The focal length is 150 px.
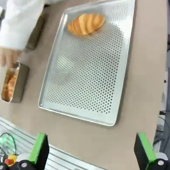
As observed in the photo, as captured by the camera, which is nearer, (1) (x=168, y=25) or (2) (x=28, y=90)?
(2) (x=28, y=90)

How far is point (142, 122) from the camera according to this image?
0.334m

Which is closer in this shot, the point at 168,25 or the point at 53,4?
the point at 53,4

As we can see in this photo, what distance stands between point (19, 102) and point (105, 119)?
16.53 inches

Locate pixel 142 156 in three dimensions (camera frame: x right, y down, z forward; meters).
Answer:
(0.044, 0.055, 0.105)

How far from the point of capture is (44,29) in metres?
0.672

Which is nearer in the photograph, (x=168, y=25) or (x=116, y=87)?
(x=116, y=87)

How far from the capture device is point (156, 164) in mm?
84

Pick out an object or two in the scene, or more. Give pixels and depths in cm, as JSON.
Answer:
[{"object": "perforated metal tray", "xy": [83, 79], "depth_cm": 46.3}]

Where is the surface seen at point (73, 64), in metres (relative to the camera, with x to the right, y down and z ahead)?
(-0.037, -0.066, 0.503)

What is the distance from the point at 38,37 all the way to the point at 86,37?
0.965 ft

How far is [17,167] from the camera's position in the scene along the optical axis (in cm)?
9.3

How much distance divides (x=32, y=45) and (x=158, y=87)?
0.546 m

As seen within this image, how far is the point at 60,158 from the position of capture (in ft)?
2.041

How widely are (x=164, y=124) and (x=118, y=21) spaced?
91.6 cm

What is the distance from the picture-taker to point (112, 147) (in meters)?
0.360

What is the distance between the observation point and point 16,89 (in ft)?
1.969

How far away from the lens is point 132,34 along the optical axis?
1.323 ft
